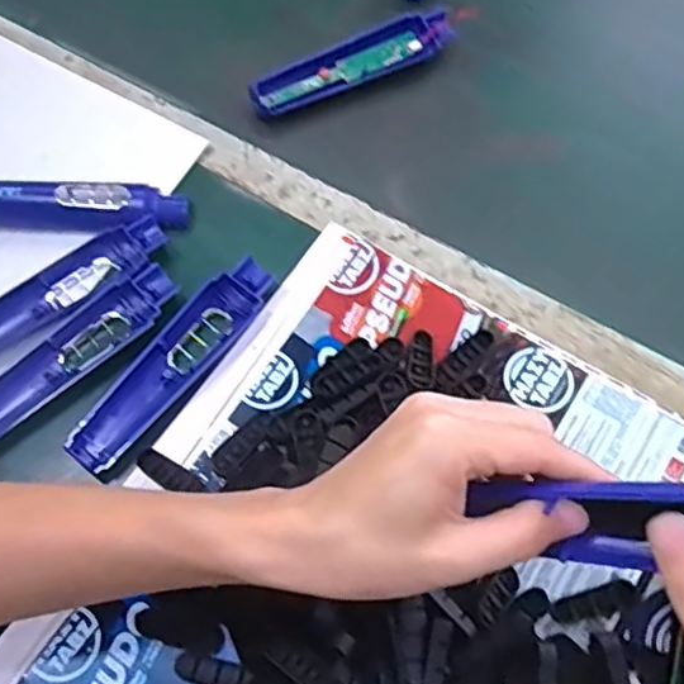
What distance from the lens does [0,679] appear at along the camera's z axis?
1.309 feet

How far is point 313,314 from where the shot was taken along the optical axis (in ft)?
1.634

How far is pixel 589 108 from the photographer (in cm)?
60.2

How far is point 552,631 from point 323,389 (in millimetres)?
188

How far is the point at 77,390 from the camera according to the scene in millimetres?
476

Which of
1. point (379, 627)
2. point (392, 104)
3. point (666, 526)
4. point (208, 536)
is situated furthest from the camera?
point (392, 104)

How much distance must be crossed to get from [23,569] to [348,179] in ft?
1.193

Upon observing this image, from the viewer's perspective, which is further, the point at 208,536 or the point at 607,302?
the point at 607,302

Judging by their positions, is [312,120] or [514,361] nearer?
[514,361]

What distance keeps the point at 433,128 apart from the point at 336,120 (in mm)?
76

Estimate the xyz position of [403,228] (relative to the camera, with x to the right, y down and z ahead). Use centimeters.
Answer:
(4.4, -8.1, 54.5)

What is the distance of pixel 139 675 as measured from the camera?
400mm

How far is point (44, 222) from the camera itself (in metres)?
0.524

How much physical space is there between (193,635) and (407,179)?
358mm

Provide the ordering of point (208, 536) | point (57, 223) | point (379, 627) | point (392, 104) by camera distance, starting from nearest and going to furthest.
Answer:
point (208, 536), point (379, 627), point (57, 223), point (392, 104)

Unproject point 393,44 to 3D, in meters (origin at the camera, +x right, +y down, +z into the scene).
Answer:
(0.040, -0.234, 0.602)

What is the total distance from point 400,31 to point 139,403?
0.362 m

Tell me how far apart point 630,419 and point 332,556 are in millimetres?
258

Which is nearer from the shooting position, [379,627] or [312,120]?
[379,627]

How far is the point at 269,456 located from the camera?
1.498ft

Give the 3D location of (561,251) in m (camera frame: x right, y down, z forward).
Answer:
(0.161, -0.066, 0.562)

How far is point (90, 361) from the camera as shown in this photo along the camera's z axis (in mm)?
488

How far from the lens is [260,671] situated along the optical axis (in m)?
0.386
